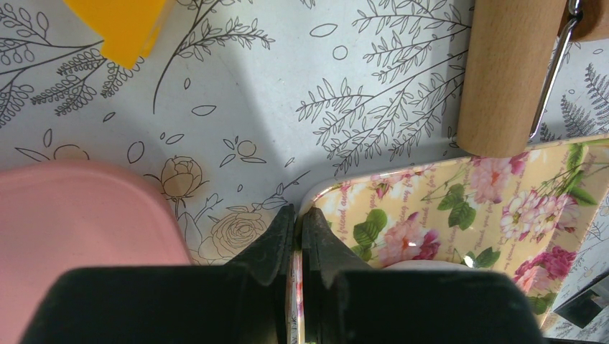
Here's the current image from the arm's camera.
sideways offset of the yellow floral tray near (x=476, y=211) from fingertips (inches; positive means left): -4.2
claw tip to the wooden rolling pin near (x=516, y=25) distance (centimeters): 11.7
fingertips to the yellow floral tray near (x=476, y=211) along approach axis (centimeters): 2.3
